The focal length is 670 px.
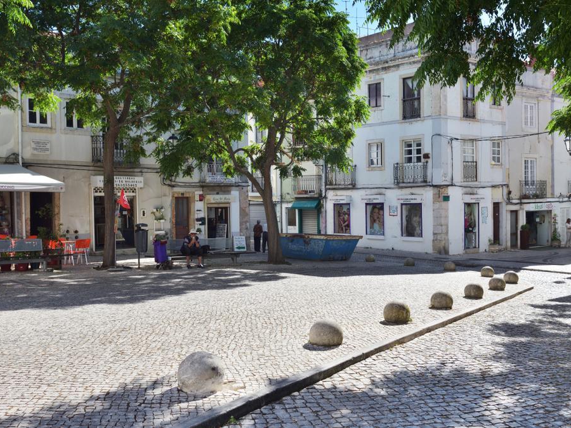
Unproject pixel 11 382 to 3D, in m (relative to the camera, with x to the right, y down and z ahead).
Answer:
(-2.62, 1.61, 6.50)

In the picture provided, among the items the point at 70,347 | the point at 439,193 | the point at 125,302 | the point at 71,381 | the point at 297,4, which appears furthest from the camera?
the point at 439,193

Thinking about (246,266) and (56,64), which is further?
(246,266)

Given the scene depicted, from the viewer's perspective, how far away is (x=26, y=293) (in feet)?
44.8

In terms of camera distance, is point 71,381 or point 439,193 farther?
point 439,193

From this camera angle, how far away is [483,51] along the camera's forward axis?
884 cm

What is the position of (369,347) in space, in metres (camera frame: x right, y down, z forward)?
(1.03, 1.63, 8.16)

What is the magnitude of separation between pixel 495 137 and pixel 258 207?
16762mm

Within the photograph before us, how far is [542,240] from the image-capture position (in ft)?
113

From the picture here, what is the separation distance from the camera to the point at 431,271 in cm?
2140

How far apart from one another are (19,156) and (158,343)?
1783 centimetres

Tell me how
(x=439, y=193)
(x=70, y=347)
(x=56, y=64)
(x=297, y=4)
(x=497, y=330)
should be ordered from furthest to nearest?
(x=439, y=193)
(x=297, y=4)
(x=56, y=64)
(x=497, y=330)
(x=70, y=347)

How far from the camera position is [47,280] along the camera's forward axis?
54.0 feet

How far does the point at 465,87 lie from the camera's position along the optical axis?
99.6 ft

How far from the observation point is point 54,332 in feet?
29.9

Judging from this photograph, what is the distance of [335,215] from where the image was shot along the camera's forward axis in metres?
34.3

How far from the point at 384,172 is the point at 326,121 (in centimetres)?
1088

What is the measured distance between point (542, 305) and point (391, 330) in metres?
4.95

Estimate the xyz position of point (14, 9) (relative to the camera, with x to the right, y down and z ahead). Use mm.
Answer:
(-5344, -4051, 13435)

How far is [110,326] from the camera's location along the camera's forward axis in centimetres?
967

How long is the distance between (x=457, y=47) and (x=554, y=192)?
2905cm

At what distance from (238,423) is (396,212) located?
26.1m

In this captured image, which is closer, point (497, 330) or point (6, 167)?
point (497, 330)
